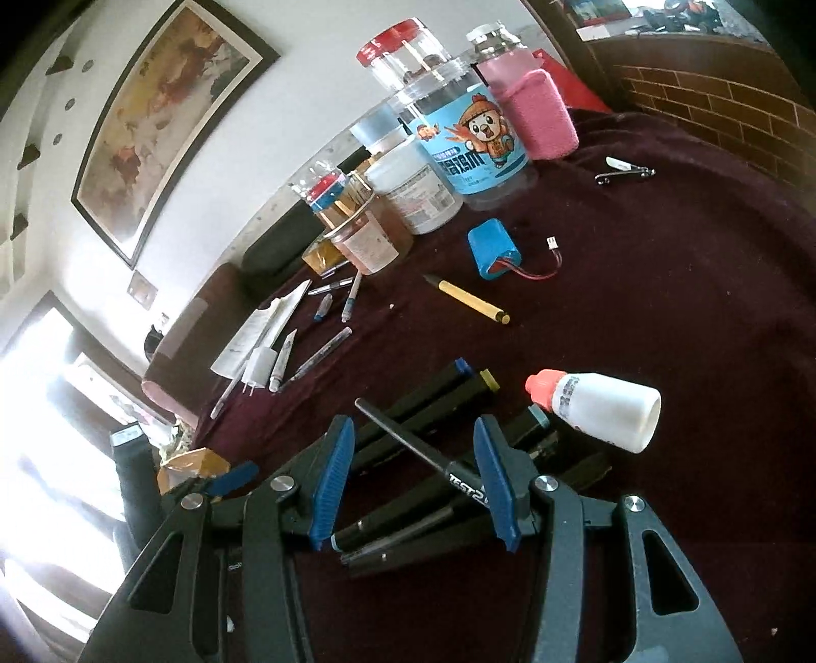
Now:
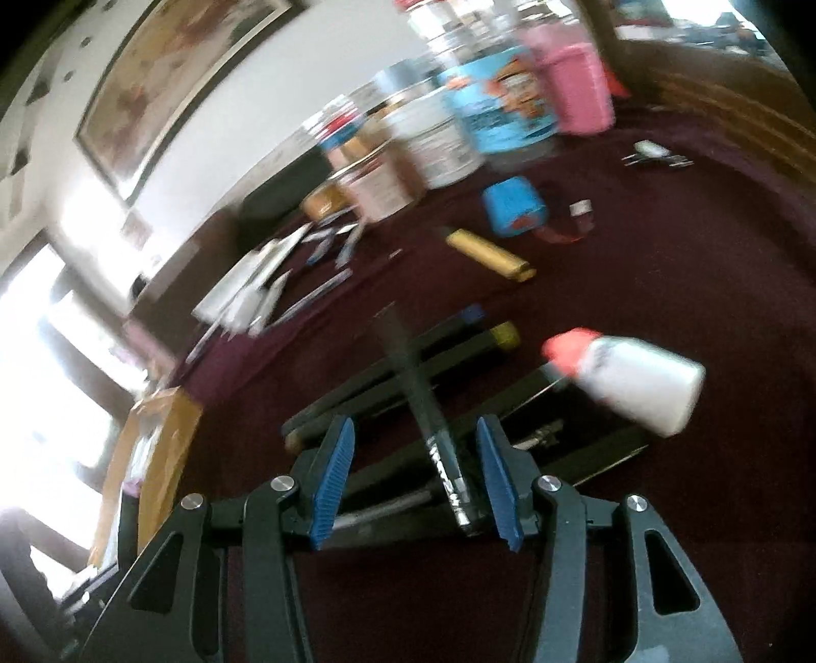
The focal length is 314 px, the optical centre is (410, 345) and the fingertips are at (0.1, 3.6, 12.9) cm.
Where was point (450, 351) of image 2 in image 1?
[446, 398]
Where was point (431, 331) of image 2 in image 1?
[430, 380]
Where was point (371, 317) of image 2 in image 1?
[376, 370]
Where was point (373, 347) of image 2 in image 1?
[381, 397]
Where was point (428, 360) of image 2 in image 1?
[428, 408]
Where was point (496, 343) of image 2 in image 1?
[486, 385]
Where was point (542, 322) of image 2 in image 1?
[525, 363]
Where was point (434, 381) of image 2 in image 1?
[434, 426]
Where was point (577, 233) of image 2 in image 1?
[553, 267]
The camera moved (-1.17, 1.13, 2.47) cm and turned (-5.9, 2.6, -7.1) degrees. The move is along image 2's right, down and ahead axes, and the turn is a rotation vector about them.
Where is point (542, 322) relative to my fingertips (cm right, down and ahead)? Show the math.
Same point in image 1: (525, 363)
Lens distortion: too large to triangulate
Depth by eye ≈ 15.9 cm
Right of the camera ≈ 7.2 cm
Down from the camera ≈ -1.2 cm
From the fingertips = (right, down, depth) - fingertips = (7.2, -1.2, 15.9) - (0.1, 3.6, 12.9) = (7.1, -4.8, 3.0) cm
If I closed now, would that point be between the fingertips? no
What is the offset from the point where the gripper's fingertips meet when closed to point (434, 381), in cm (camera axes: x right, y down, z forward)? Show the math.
Same point in image 1: (434, 426)
Lens distortion: small
With the camera's turn undone = (434, 426) rotated by (5.9, -2.6, 7.1) degrees = (411, 394)
Disparity in x = 411 - 434 = -23 px
Pixels from centre = 411 - 410 = 1 px
Depth = (focal length * move right - pixels from centre * move ahead) / disparity = (314 * (-1.17) - 1 * 2.47) / (-23) = (-367.38 - 2.47) / (-23) = -369.85 / (-23) = 16.1 cm
Right of the camera = (x - centre x) * depth / focal length = (434 - 410) * 16.1 / 314 = 1.2 cm
Down from the camera = (y - centre y) * depth / focal length = (381 - 345) * 16.1 / 314 = 1.8 cm
From the fingertips = (right, down, depth) - fingertips = (1.2, 1.8, 16.1) - (0.1, 3.6, 12.9) = (1.1, -1.8, 3.2) cm
If I closed now, would that point be between the fingertips? no
